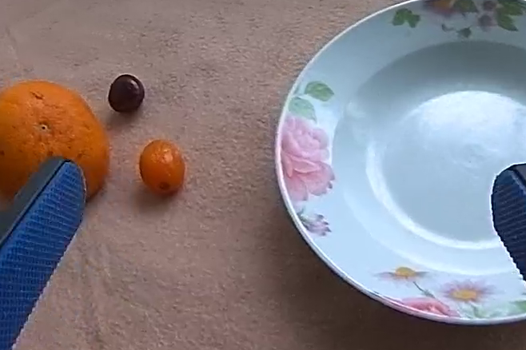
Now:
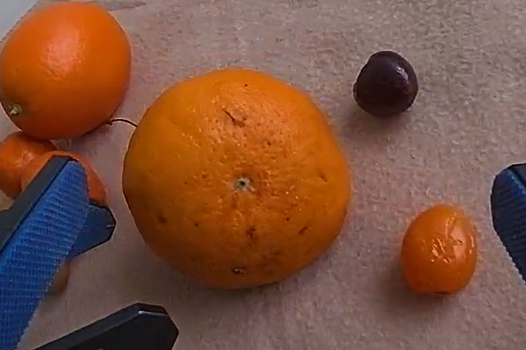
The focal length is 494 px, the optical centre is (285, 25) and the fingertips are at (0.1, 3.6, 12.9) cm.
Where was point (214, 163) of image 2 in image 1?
[28, 116]
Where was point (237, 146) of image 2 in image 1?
[39, 108]
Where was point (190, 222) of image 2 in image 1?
[17, 150]
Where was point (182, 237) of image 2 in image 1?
[13, 162]
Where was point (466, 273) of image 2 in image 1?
[176, 170]
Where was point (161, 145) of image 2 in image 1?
out of view
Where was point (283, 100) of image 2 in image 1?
[63, 90]
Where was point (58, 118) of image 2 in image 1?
out of view
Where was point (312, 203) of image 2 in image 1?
[83, 140]
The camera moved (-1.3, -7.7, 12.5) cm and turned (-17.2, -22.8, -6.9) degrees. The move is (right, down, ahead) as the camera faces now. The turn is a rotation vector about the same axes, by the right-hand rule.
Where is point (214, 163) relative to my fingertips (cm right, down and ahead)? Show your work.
In image 1: (28, 116)
Lens distortion: noticeable, but triangulation still works here
With the camera's turn undone = (28, 116) rotated by (17.2, 22.8, 6.9) degrees = (246, -54)
Disparity in y = -54 − 163 = -217 px
Pixels from centre = -54 − 25 = -79 px
Depth = (focal length × move down − pixels from centre × move ahead) ÷ disparity = (494 × (-7.7) − (-79) × 12.5) ÷ (-217) = (-3803.8 − (-987.5)) ÷ (-217) = -2816.3 ÷ (-217) = 13.0 cm
Right of the camera = (x − centre x) × depth ÷ focal length = (214 − 285) × 13.0 ÷ 494 = -1.9 cm
Down from the camera = (y − centre y) × depth ÷ focal length = (163 − 25) × 13.0 ÷ 494 = 3.6 cm
From the fingertips = (right, down, depth) − fingertips = (-1.9, 3.6, 13.0) − (0.1, 3.6, 12.9) = (-2.0, 0.0, 0.1) cm
Between the fingers? maybe
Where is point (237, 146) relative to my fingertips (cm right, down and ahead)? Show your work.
In image 1: (39, 108)
Lens distortion: noticeable, but triangulation still works here
With the camera's turn undone = (39, 108) rotated by (17.2, 22.8, 6.9) degrees = (255, -60)
Disparity in y = -60 − 146 = -206 px
Pixels from centre = -60 − 25 = -85 px
Depth = (focal length × move down − pixels from centre × move ahead) ÷ disparity = (494 × (-7.7) − (-85) × 12.5) ÷ (-206) = (-3803.8 − (-1062.5)) ÷ (-206) = -2741.3 ÷ (-206) = 13.3 cm
Right of the camera = (x − centre x) × depth ÷ focal length = (237 − 285) × 13.3 ÷ 494 = -1.3 cm
Down from the camera = (y − centre y) × depth ÷ focal length = (146 − 25) × 13.3 ÷ 494 = 3.3 cm
From the fingertips = (right, down, depth) − fingertips = (-1.3, 3.3, 13.3) − (0.1, 3.6, 12.9) = (-1.4, -0.3, 0.4) cm
Between the fingers? yes
